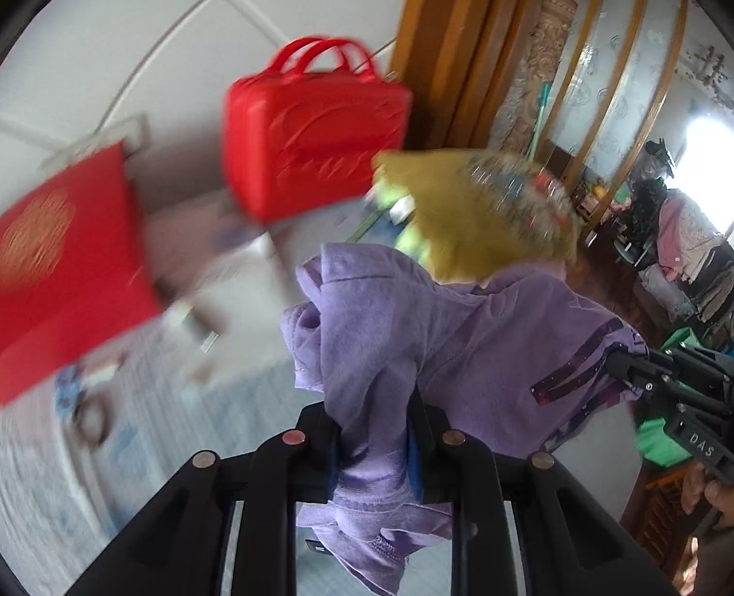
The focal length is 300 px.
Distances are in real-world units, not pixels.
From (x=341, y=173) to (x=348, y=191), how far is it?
0.129 feet

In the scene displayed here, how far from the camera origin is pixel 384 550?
99 millimetres

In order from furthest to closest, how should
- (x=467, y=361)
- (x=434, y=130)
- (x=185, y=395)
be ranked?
(x=434, y=130)
(x=185, y=395)
(x=467, y=361)

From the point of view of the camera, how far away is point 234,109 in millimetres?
326

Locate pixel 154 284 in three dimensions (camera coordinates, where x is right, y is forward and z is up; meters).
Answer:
(-0.287, 0.328, 0.020)

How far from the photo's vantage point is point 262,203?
0.40 meters

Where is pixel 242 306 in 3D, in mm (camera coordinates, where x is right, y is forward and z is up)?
(-149, 336, -9)

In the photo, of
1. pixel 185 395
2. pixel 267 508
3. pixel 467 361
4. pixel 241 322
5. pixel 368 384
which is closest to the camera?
pixel 267 508

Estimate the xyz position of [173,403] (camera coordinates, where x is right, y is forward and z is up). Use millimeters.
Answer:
(-200, 247, -107)

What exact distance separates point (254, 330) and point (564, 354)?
0.982 ft

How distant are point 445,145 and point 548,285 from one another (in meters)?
0.76

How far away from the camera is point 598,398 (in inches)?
5.15

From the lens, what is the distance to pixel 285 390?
285 millimetres

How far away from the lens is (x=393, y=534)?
0.328ft

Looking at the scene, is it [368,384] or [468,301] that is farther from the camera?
[468,301]

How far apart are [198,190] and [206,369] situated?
568 mm

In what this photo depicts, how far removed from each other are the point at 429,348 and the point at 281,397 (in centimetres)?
21.3

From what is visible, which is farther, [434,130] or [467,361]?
[434,130]

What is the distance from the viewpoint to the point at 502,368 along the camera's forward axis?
0.13 metres

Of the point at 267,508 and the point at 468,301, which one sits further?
the point at 468,301

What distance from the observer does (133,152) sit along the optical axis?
0.46m

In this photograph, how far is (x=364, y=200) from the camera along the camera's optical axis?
0.52 m

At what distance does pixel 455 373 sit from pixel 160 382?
29.9 centimetres
